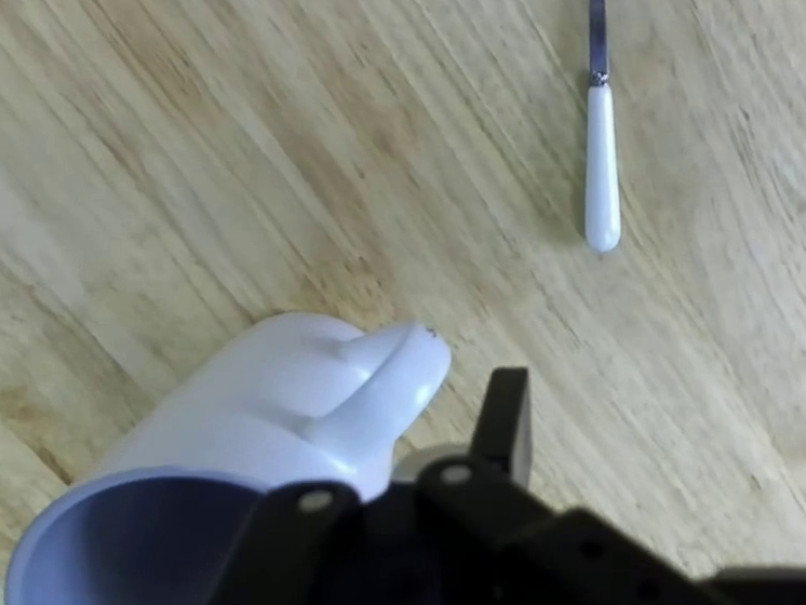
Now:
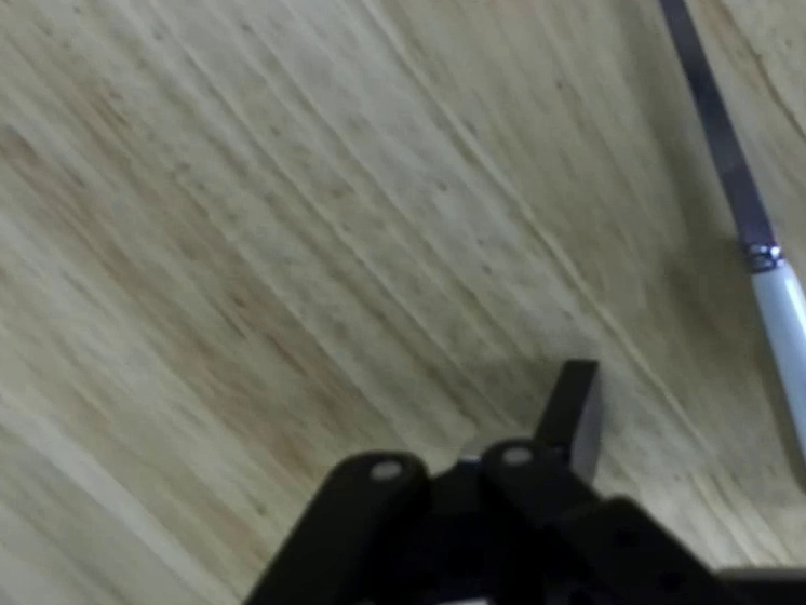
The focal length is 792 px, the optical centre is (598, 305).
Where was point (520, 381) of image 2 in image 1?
[515, 114]
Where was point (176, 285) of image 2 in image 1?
[329, 32]
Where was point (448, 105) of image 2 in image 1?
out of view
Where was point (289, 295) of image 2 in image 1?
[392, 45]
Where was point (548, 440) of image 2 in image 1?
on the gripper
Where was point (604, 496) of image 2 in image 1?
on the gripper
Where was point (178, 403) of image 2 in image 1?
[322, 103]
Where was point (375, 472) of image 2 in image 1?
on the gripper
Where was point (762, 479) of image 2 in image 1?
[648, 190]
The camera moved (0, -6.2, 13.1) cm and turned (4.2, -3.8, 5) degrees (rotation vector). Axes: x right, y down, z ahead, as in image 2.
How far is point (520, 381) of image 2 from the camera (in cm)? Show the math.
Match in image 1: (515, 114)
Lens distortion: small
With the camera's turn undone = (515, 114) rotated by (-4.2, 3.8, -5) degrees = (555, 181)
Shift in y = 181 - 381 = -200 px
Pixels from centre = 181 - 305 = -124 px
Depth = (focal length · move down - pixels from centre · move ahead) / shift = (792 · (-6.2) - (-124) · 13.1) / (-200) = (-4910.4 - (-1624.4)) / (-200) = -3286 / (-200) = 16.4 cm
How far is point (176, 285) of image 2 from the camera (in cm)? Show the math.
Match in image 1: (329, 32)
Lens distortion: small
With the camera's turn undone = (329, 32) rotated by (-4.2, 3.8, -5) degrees = (372, 121)
Shift in x = 372 - 176 = 196 px
Pixels from centre = 372 - 598 = -226 px
Depth = (focal length · move right - pixels from centre · move ahead) / shift = (792 · 0 - (-226) · 13.1) / 196 = (0 - (-2960.6)) / 196 = 2960.6 / 196 = 15.1 cm
